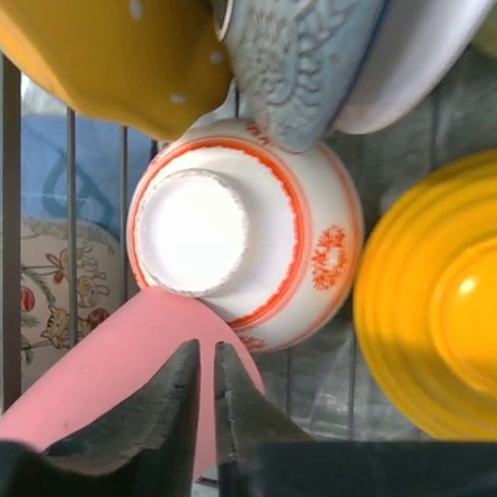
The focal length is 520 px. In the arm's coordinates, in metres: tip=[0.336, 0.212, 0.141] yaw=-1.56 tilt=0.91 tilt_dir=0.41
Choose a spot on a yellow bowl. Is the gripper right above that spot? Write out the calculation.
Yellow bowl: at (495, 287)
Where the gripper would land: (291, 326)
Gap right in the picture: about 0.075 m
Gap up in the picture: about 0.018 m
Picture right, in the arm's axes = (cos(yaw), sin(yaw)) = (cos(-1.56), sin(-1.56)) = (0.011, -1.000)
Picture up, in the arm's axes = (-sin(yaw), cos(yaw)) = (1.000, 0.011)
Move = gap right * picture right + gap up * picture up = 0.075 * (0.011, -1.000) + 0.018 * (1.000, 0.011) = (0.019, -0.075) m
New position = tip + move = (0.336, 0.212) + (0.019, -0.075) = (0.355, 0.137) m
Length of the move = sqrt(0.019^2 + (-0.075)^2) = 0.077 m
Lined up (within 0.02 m)? 0.077 >= 0.02, so no
